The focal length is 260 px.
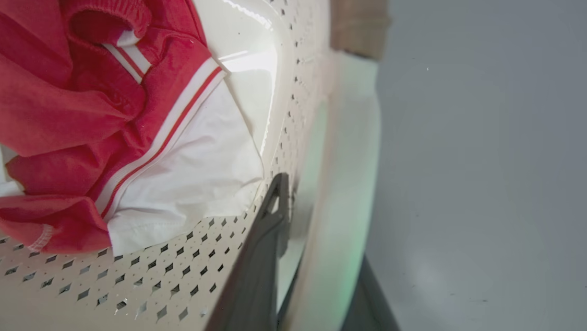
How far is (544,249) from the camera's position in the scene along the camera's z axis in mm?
394

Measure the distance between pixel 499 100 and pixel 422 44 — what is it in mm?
138

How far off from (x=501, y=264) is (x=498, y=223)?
8.1 centimetres

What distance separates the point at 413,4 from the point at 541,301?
54.3cm

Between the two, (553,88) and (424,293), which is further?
(424,293)

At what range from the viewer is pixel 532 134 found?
0.354 meters

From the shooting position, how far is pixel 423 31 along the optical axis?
12.85 inches

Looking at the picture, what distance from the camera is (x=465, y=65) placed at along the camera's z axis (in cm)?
33.8

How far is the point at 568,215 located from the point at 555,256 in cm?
7.6

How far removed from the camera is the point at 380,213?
1.300ft

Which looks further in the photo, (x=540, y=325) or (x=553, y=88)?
(x=540, y=325)

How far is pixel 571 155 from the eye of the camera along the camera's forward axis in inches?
13.79

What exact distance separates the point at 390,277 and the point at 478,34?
0.385 meters

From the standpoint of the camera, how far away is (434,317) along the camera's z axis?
45.8 cm

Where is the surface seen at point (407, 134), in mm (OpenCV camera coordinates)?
(167, -46, 376)

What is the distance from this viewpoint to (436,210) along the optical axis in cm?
39.4

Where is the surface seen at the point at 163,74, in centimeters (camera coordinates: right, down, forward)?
(-11.3, -7.9, 22.3)

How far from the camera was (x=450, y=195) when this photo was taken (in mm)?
386

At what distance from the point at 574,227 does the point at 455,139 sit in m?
0.245

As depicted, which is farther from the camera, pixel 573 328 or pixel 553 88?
pixel 573 328

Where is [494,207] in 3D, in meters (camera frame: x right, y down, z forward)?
(0.307, 0.065, 0.382)
